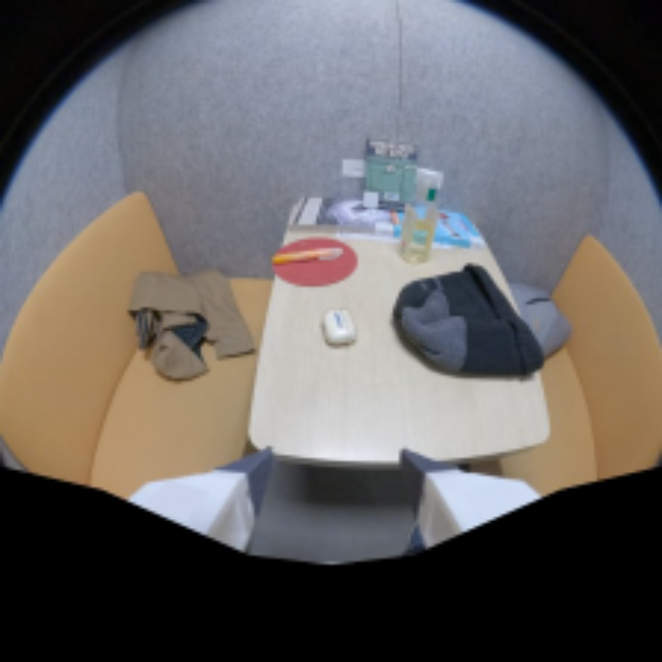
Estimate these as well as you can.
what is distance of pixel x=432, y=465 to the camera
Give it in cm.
9.4
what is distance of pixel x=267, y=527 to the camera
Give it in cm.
74.7
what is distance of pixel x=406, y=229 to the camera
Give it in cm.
47.7
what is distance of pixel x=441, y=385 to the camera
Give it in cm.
33.0
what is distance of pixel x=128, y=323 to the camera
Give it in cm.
66.3
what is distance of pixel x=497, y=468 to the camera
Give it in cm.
52.2
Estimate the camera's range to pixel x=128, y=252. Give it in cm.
62.4
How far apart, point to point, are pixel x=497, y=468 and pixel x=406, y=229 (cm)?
66.0
